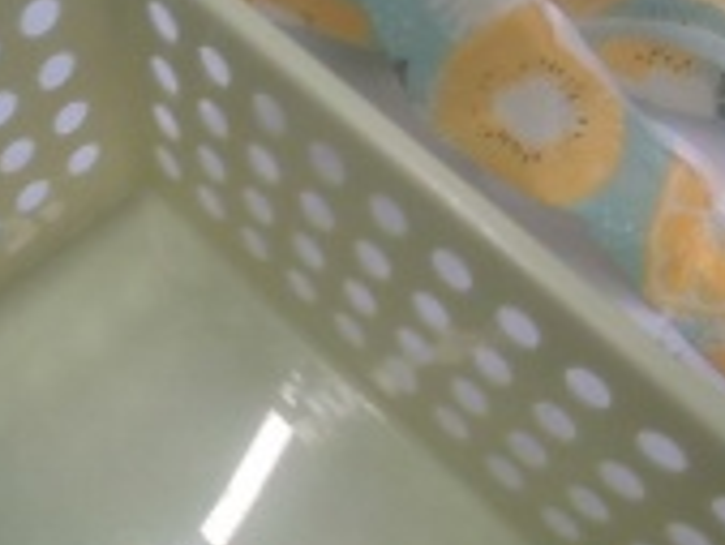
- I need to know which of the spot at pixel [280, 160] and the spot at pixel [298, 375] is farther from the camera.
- I think the spot at pixel [298, 375].
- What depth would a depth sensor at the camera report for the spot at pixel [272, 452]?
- Maybe 8.3 inches.
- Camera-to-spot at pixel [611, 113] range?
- That's 8.5 inches.
